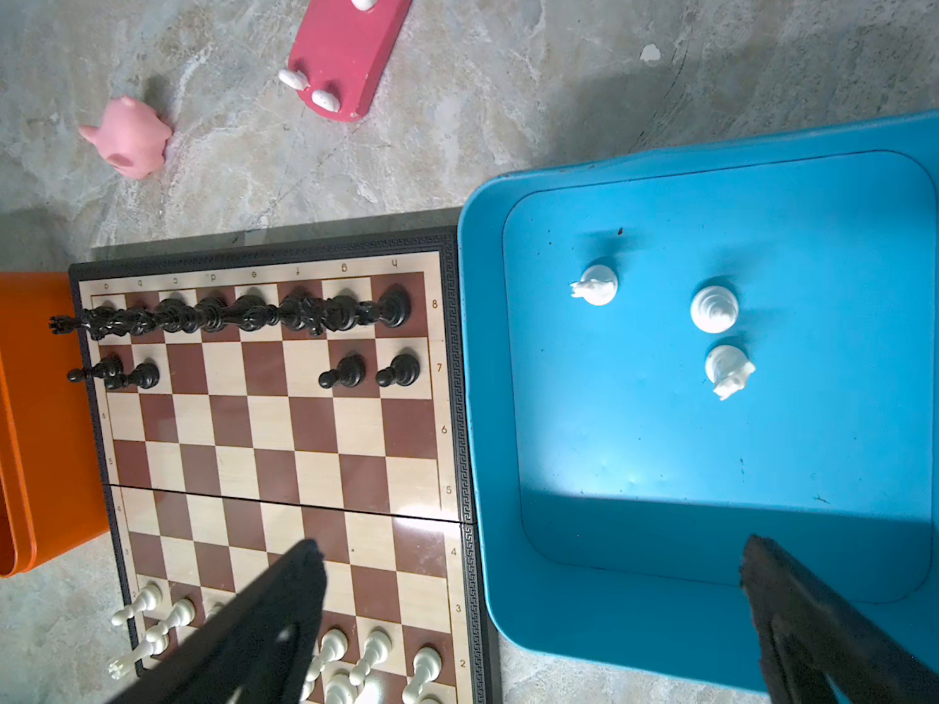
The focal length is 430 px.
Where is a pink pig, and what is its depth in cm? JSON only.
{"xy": [133, 134], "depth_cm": 25.1}
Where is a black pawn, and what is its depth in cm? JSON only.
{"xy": [344, 376], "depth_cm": 22.3}
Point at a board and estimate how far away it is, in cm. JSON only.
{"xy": [251, 460], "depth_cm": 26.1}
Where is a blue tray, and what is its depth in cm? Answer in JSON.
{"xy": [883, 237], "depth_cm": 17.5}
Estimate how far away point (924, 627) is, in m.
0.169
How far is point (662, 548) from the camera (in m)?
0.212
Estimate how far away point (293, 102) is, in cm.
24.6
